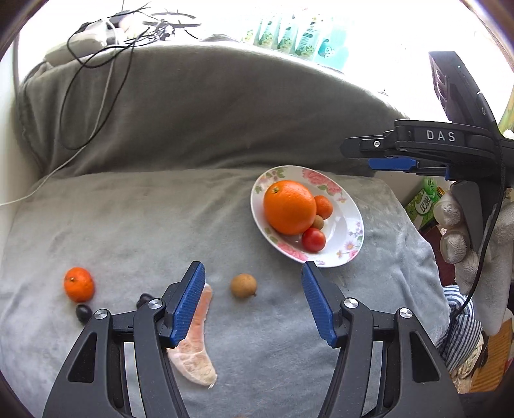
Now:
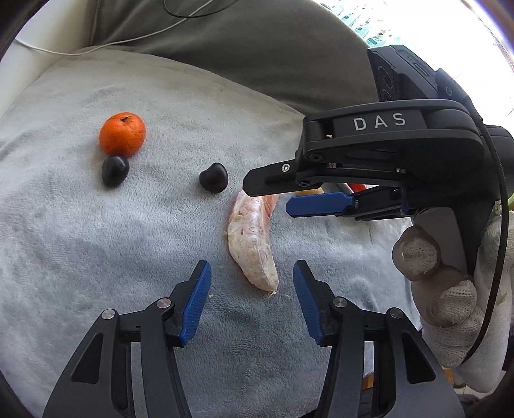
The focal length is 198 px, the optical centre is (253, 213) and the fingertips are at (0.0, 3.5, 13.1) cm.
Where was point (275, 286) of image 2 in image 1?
[211, 381]
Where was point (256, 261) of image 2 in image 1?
[184, 371]
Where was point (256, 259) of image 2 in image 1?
[183, 370]
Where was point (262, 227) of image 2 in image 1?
[188, 342]
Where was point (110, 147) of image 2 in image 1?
[75, 299]
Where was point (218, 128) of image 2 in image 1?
[147, 246]
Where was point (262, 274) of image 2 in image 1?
[193, 378]
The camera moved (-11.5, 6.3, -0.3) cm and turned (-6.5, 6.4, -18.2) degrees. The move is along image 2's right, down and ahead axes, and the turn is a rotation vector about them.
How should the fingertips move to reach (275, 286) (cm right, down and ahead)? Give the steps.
Match in image 1: (211, 381)
Lens distortion: too large to triangulate
Estimated depth ≈ 14.0 cm
Right of the camera ≈ 1.7 cm
Down from the camera ≈ 5.4 cm
Offset = (right, down, depth) − fingertips = (1.7, 5.4, 14.0) − (0.0, 3.5, 13.1) = (1.7, 1.9, 0.9) cm
Would the fingertips close on that exact spot? no
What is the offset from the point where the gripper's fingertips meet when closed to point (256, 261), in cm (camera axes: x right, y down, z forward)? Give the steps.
Match in image 1: (184, 371)
Lens distortion: too large to triangulate
Estimated depth ≈ 13.2 cm
Right of the camera = (x − centre x) × depth / focal length = (256 − 253) × 13.2 / 198 = 0.2 cm
Down from the camera = (y − centre y) × depth / focal length = (261 − 213) × 13.2 / 198 = 3.2 cm
Offset = (right, down, depth) − fingertips = (0.2, 3.2, 13.2) − (0.0, 3.5, 13.1) = (0.2, -0.3, 0.1) cm
Would the fingertips close on that exact spot? yes
